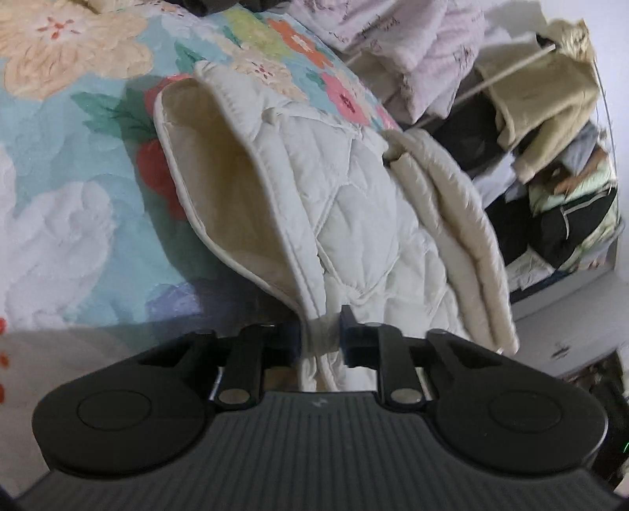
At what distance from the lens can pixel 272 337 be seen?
94mm

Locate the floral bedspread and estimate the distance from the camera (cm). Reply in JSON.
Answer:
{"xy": [79, 196], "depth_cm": 10.8}

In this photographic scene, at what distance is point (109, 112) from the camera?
0.448 feet

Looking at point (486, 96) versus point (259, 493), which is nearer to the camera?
point (259, 493)

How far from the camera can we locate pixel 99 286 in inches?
4.05

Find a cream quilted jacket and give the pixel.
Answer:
(354, 204)

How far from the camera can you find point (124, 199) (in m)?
0.130

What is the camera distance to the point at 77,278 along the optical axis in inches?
3.75

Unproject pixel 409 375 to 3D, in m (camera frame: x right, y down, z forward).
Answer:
(0.024, 0.033, 0.070)

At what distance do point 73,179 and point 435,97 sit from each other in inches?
44.03

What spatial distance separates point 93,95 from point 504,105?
128.4 centimetres

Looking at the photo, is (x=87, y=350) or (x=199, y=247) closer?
(x=87, y=350)

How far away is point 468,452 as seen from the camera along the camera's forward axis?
1.63 inches

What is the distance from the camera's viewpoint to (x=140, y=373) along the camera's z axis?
61 mm

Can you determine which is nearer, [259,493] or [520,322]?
[259,493]

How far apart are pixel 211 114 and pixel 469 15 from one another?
1114mm

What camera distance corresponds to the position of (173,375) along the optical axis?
2.48 inches

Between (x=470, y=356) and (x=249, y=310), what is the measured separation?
0.410 feet

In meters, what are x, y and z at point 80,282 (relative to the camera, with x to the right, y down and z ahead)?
(-0.102, 0.014, 0.096)
